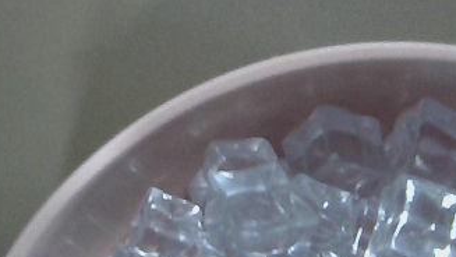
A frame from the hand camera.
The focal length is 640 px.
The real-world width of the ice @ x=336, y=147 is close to 0.029m.
